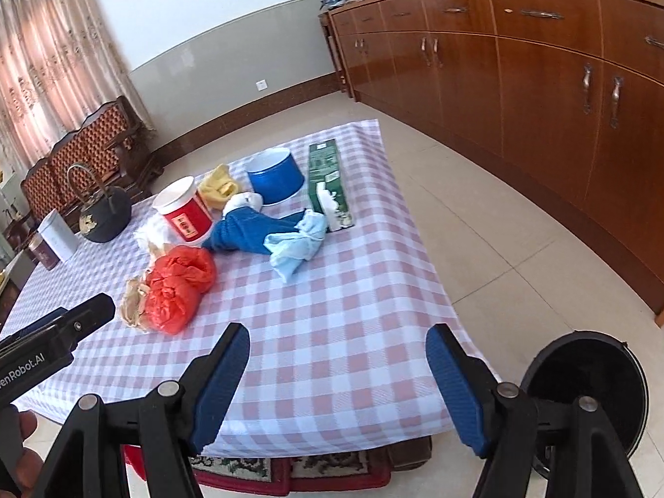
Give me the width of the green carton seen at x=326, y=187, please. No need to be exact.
About 4 cm
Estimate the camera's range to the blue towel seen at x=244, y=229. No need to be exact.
About 32 cm
